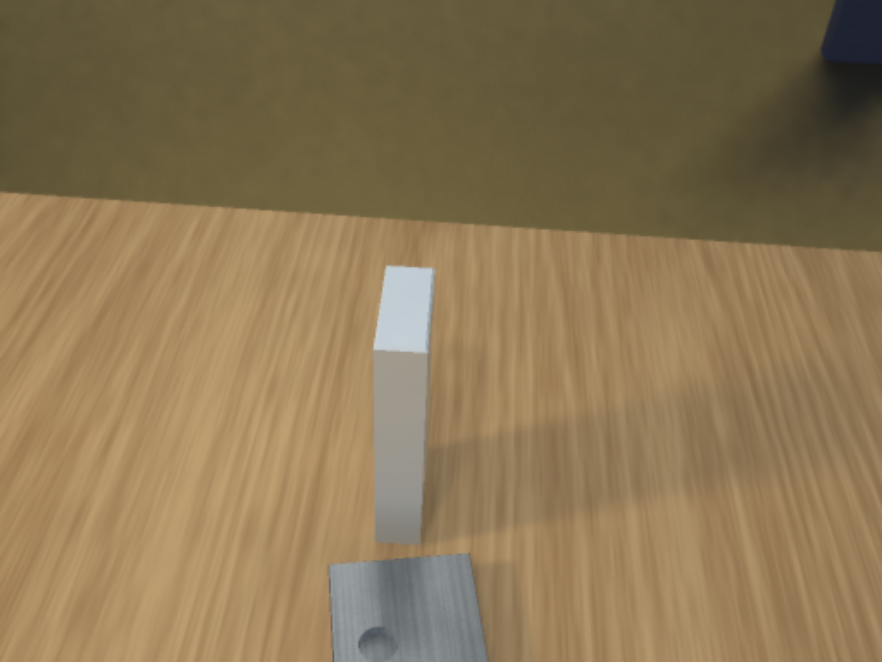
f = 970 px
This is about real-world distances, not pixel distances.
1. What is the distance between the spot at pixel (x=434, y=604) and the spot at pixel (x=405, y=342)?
88 millimetres.
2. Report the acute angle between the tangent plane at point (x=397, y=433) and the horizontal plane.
90°.
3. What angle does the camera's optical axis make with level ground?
41°.
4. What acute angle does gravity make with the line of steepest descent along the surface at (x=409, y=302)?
90°.
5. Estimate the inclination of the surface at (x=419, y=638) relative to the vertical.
90°.
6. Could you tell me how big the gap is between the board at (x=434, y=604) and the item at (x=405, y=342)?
11 millimetres.
